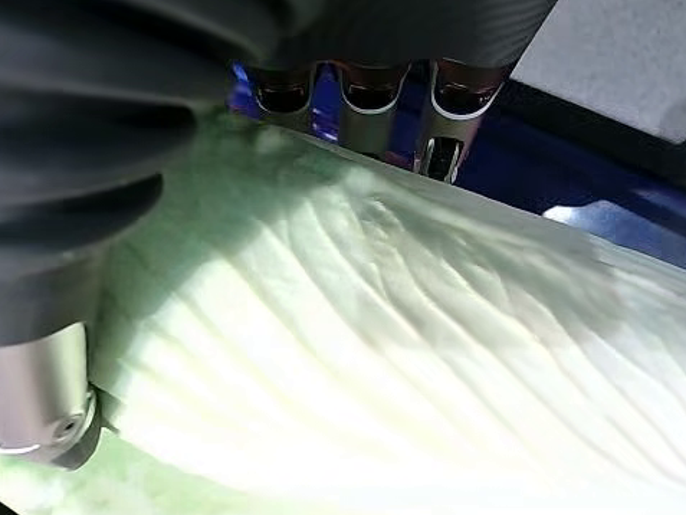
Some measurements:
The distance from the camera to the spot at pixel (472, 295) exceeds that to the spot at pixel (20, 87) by 48 millimeters.
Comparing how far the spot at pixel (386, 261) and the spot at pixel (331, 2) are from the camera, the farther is the spot at pixel (386, 261).
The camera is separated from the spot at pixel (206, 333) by 86 millimeters.
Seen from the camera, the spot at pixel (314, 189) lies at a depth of 93 millimeters.
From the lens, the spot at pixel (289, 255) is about 89 millimeters away.
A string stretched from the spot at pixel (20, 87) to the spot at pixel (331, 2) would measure 41 millimeters.
